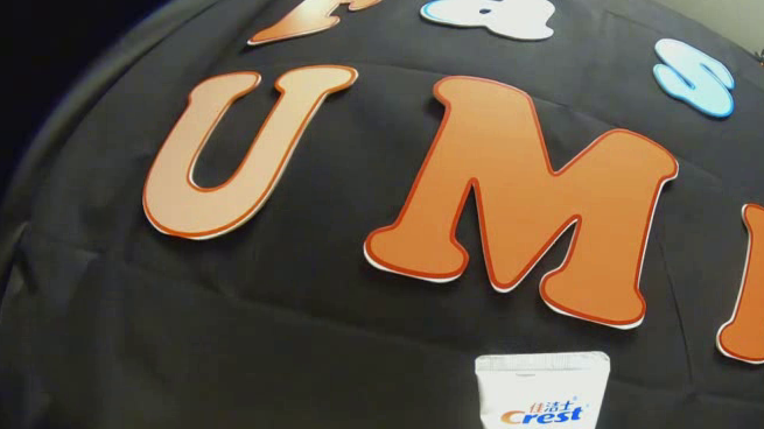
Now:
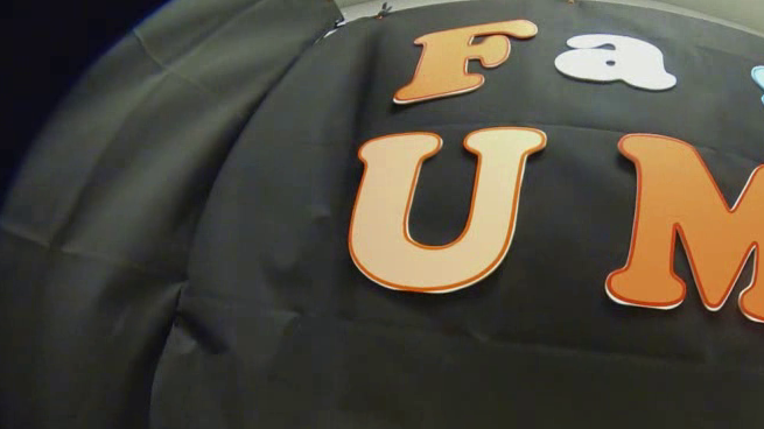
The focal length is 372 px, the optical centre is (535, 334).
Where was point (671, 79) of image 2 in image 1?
[546, 32]
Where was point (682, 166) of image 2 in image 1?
[507, 115]
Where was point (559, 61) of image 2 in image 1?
[429, 6]
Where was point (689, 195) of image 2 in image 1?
[503, 148]
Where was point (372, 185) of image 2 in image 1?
[184, 124]
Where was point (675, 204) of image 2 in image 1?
[480, 157]
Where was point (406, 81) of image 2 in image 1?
[272, 23]
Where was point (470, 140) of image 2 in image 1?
[283, 78]
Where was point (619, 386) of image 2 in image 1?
[365, 369]
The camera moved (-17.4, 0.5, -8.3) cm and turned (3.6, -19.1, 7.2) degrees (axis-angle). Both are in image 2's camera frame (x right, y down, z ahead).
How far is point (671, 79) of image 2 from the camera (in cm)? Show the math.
Match in image 1: (546, 32)
Lens distortion: too large to triangulate
Depth ≈ 55.2 cm
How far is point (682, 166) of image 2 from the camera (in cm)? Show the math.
Match in image 1: (507, 115)
Lens distortion: too large to triangulate
Depth ≈ 52.8 cm
